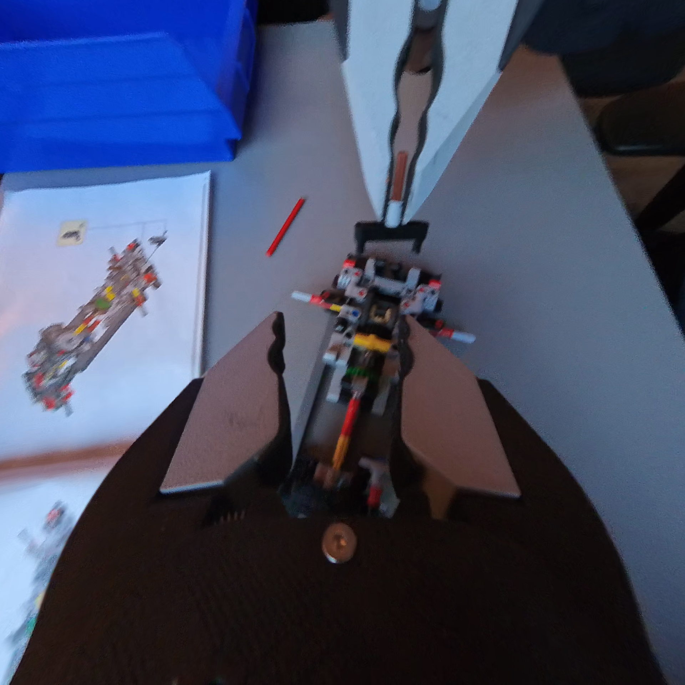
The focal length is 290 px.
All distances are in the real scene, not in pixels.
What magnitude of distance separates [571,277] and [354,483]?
0.748 ft

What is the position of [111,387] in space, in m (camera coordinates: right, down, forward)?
(-0.172, 0.033, 0.215)

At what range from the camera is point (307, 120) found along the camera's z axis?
293 millimetres

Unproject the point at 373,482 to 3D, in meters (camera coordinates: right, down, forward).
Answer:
(0.016, 0.073, 0.150)

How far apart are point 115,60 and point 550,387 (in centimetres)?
37.5

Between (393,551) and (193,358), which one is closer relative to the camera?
(393,551)

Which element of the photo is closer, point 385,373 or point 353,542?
point 353,542

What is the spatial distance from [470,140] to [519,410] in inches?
9.91

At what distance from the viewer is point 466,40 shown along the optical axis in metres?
0.110

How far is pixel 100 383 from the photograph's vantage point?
0.216 m

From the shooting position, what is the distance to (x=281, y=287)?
0.238 meters

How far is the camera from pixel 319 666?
0.038 metres

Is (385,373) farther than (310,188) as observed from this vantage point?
No

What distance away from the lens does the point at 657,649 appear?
0.522 ft

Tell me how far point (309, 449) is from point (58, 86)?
32.1 cm

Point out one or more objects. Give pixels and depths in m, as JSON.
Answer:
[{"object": "brown axle", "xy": [399, 173], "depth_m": 0.133}, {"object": "brick chassis", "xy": [374, 333], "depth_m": 0.198}]

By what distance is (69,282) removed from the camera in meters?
0.245

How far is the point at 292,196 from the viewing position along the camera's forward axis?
0.870 feet
